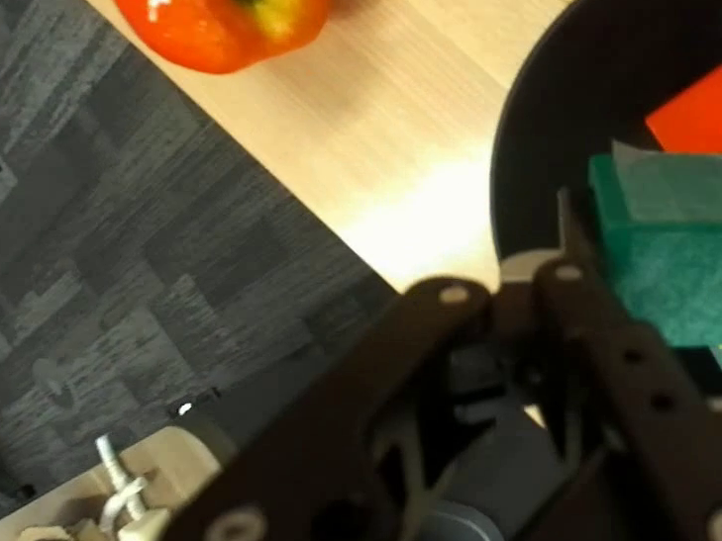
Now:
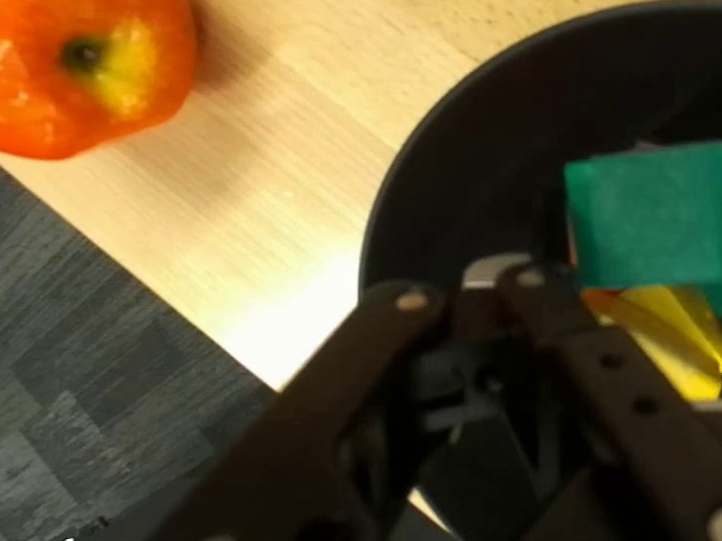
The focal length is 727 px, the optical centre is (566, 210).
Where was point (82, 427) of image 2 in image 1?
[199, 307]
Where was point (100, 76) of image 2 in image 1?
[259, 6]
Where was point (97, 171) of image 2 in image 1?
[247, 85]
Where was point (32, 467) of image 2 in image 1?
[157, 338]
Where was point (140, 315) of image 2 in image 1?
[250, 211]
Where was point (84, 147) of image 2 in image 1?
[244, 65]
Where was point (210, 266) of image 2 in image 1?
[335, 169]
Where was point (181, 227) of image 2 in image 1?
[312, 135]
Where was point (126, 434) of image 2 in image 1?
[236, 317]
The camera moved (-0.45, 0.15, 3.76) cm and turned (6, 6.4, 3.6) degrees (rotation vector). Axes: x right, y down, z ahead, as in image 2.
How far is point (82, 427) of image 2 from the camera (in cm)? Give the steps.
In image 1: (199, 307)
Lens distortion: small
Corrected for the turn = (199, 307) rotated by (-6, -6.4, -3.6) degrees = (91, 423)
Parallax in x = 91 - 82 = 9 px, too small to triangulate
Depth by eye: about 176.3 cm
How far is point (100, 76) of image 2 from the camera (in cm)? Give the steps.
In image 1: (259, 6)
Lens distortion: small
Corrected for the turn = (259, 6) rotated by (-6, -6.4, -3.6) degrees = (156, 100)
Parallax in x = 156 - 100 = 56 px
Pixels from centre = 156 - 566 = -410 px
Depth = (focal length * move right - pixels from centre * move ahead) / parallax = (727 * (-0.45) - (-410) * 3.76) / 56 = (-327.15 - (-1541.6)) / 56 = 1214.45 / 56 = 21.7 cm
